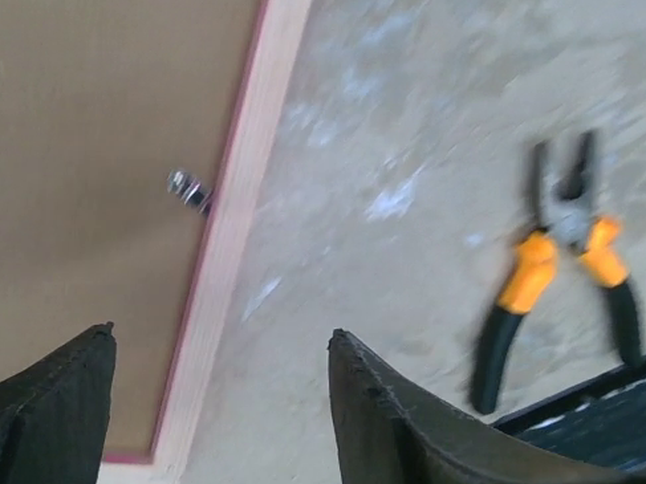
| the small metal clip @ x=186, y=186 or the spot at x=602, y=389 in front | The small metal clip @ x=186, y=186. |
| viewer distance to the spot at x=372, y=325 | 26.4 cm. |
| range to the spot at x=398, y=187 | 24.6 cm. |
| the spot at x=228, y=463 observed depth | 26.0 cm. |
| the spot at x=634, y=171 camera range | 29.2 cm. |
